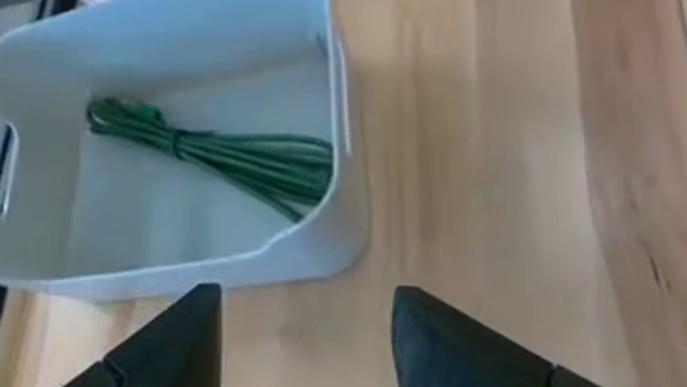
Q1. In terms of distance to the camera, which is greater: the surface at [121, 226] or the surface at [642, 265]?
A1. The surface at [121, 226]

Q2. Range to the surface at [124, 245]? (in cm)
A2. 33.2 cm

Q3. Locate the white bin and estimate the distance from the camera (cm).
A3. [147, 250], 32.7 cm

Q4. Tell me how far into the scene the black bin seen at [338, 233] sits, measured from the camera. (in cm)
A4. Not in frame

